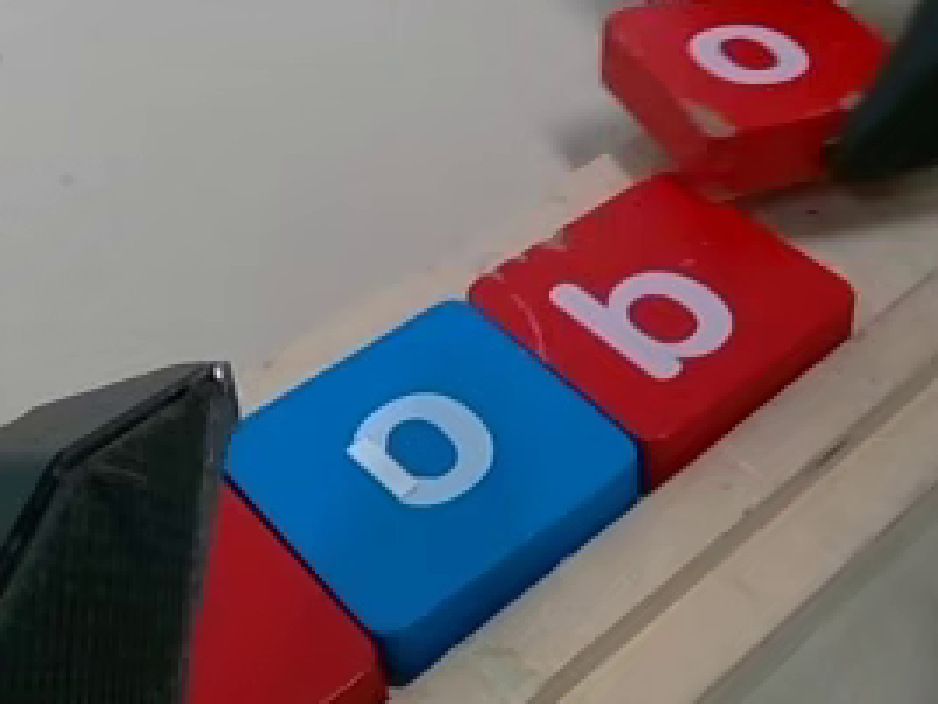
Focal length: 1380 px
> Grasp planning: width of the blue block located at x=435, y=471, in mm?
31mm
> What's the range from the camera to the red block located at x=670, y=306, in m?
0.147m
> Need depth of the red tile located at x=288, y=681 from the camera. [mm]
117mm
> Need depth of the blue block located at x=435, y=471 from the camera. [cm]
13.2cm
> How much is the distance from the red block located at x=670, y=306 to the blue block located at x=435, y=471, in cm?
3.2cm
